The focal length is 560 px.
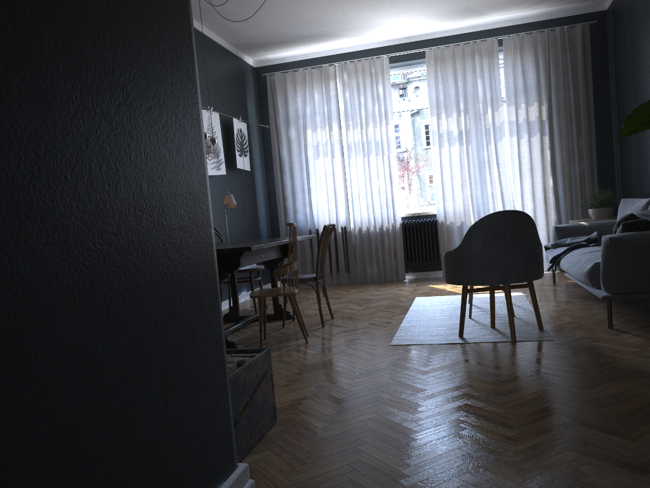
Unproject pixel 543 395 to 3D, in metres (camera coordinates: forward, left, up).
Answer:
(2.46, -0.95, -0.62)

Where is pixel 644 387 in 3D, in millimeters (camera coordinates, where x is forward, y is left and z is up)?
(2453, -1393, -585)

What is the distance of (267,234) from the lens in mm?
7512

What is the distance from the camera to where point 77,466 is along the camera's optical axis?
3.64ft

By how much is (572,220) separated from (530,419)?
4.23 metres

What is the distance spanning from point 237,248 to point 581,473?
2387 millimetres

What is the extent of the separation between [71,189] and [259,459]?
1.30 metres

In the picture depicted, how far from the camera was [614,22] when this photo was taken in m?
6.17

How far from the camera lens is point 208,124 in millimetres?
5771

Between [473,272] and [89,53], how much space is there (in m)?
2.75

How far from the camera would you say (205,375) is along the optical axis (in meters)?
1.66

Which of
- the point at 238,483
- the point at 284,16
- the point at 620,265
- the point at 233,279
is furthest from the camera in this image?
the point at 284,16

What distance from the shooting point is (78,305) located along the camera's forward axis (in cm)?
115

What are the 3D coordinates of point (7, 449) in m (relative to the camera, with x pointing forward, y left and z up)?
(0.95, 0.54, -0.33)

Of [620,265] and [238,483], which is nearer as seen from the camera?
[238,483]

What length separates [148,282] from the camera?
1406 millimetres

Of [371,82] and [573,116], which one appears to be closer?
[573,116]

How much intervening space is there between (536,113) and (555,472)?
18.3 ft

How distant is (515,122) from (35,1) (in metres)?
6.26

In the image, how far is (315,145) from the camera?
283 inches

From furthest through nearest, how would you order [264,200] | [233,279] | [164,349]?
[264,200]
[233,279]
[164,349]

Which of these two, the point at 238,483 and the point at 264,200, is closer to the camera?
the point at 238,483

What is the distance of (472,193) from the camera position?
672cm
